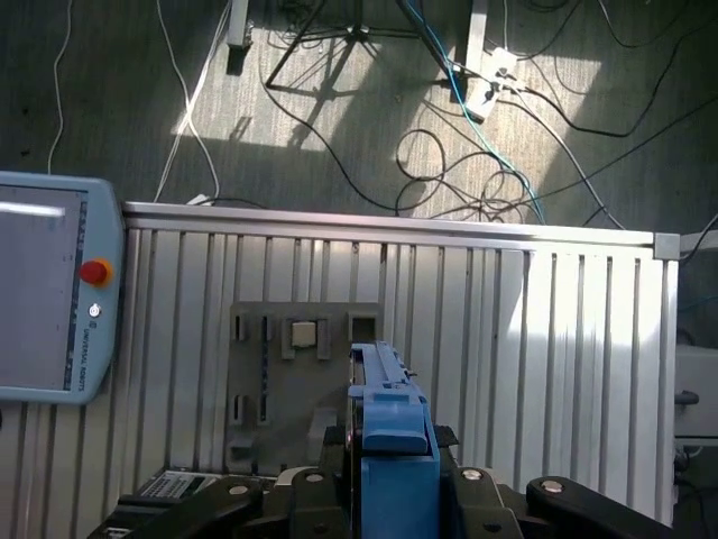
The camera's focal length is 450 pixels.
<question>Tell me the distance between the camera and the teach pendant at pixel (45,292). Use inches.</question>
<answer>22.7 inches</answer>
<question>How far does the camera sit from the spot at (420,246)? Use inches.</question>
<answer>24.5 inches</answer>
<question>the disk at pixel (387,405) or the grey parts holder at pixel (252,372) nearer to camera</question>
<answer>The disk</answer>
